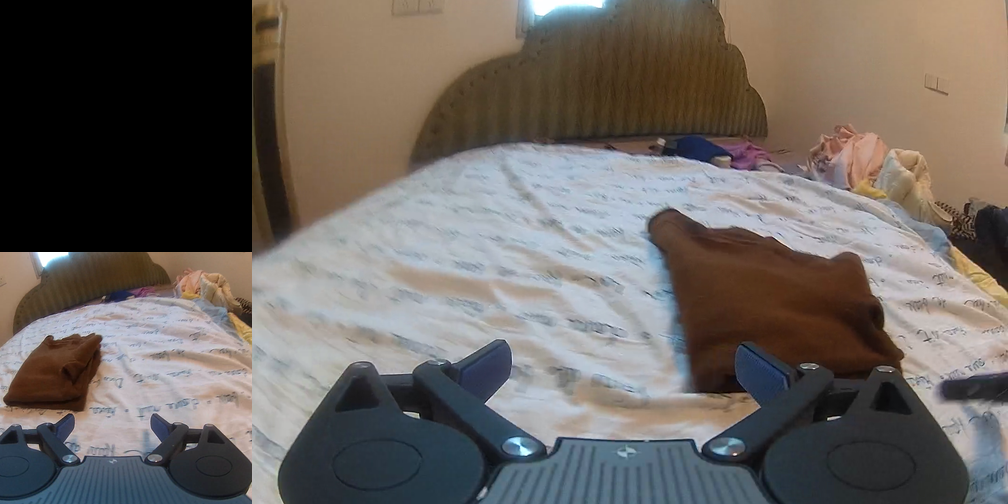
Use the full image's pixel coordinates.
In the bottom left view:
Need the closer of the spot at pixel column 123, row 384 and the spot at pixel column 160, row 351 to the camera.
The spot at pixel column 123, row 384.
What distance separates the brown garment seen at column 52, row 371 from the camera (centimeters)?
26.0 centimeters.
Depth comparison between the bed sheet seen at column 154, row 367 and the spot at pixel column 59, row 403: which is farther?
The bed sheet seen at column 154, row 367.
